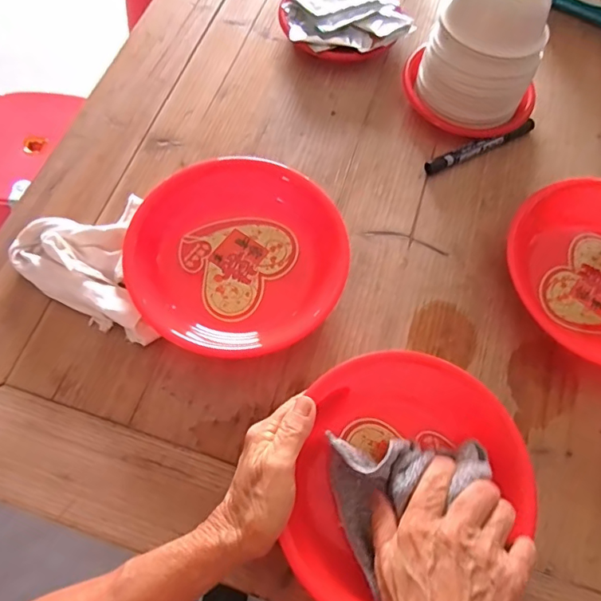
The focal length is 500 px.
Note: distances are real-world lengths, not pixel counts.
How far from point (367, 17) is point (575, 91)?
0.26 metres

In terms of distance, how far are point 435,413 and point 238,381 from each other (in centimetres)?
16.5

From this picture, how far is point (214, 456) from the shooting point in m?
0.40

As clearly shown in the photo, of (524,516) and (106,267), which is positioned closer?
(524,516)

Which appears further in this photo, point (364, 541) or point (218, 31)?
point (218, 31)

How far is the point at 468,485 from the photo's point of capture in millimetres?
349

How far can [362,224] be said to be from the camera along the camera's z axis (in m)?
0.49

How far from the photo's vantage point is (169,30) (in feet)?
1.94

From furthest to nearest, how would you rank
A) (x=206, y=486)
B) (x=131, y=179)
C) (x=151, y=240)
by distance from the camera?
1. (x=131, y=179)
2. (x=151, y=240)
3. (x=206, y=486)

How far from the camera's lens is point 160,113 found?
21.39 inches

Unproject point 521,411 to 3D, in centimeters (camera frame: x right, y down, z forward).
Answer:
(18.9, 9.5, 42.5)

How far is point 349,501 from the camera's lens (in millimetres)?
375

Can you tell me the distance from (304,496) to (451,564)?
11.1 cm

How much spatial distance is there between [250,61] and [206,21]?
0.09 meters

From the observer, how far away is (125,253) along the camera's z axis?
0.43m

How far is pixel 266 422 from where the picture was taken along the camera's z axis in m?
0.36

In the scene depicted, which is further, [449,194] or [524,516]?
[449,194]

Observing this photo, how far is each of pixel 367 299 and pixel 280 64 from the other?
0.31 meters

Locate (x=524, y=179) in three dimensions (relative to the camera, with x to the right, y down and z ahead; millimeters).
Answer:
(234, -126, 522)

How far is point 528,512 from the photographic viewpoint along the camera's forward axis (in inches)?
14.29

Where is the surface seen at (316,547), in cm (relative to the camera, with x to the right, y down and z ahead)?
(1.2, 17.4, 35.1)

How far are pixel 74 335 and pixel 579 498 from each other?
442mm

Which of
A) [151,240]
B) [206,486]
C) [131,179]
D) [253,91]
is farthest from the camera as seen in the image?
[253,91]
